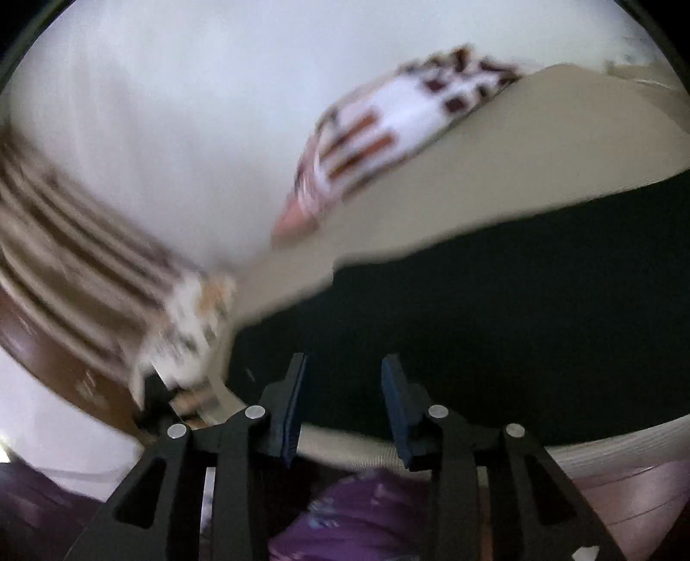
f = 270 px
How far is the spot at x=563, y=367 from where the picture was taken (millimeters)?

125 millimeters

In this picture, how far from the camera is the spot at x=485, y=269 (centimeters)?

21.1 centimeters

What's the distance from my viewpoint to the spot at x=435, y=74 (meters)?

0.372 meters

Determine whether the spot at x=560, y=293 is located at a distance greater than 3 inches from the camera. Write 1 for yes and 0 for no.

1

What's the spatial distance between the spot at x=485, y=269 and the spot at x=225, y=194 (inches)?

36.0 inches

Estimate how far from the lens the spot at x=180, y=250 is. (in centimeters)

116.7 centimeters

